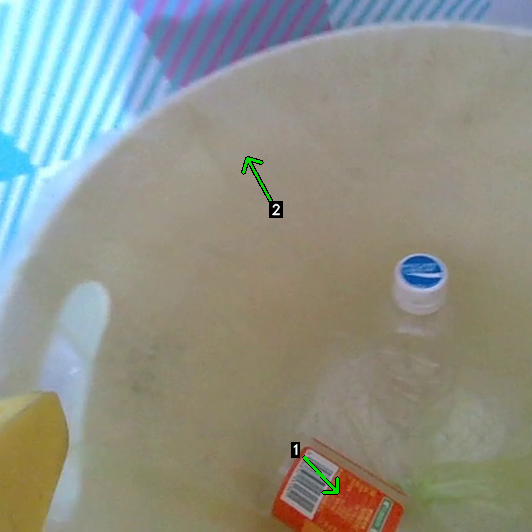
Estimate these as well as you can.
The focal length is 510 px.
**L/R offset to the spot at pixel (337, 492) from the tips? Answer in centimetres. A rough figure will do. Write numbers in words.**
Right by three centimetres

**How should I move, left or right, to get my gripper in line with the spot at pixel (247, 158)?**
Left

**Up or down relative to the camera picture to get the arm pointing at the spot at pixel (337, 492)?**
Down

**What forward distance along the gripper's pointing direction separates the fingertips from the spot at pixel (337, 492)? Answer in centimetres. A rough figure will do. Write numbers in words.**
Fifteen centimetres

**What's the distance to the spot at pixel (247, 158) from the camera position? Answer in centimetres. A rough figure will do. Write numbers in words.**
Twenty-four centimetres

